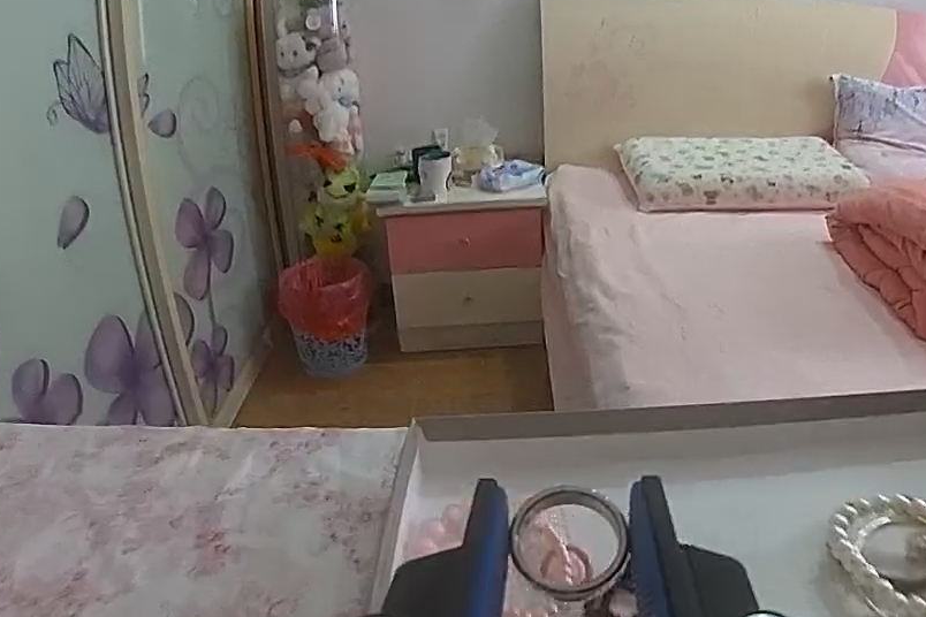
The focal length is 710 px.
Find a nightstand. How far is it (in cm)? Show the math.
Pixel: (460, 256)
Edges: (460, 186), (471, 348)
Span in pixels = sqrt((471 - 460)^2 + (348 - 186)^2) = 162 px
Physical span ≈ 46.9 cm
Distance = focal length * physical span / span in pixels = 710 * 46.9 / 162 = 205.5 cm
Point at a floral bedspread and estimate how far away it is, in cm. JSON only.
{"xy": [44, 566], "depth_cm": 28.3}
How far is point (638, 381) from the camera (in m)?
1.073
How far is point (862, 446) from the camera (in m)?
0.378
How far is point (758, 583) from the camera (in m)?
0.296
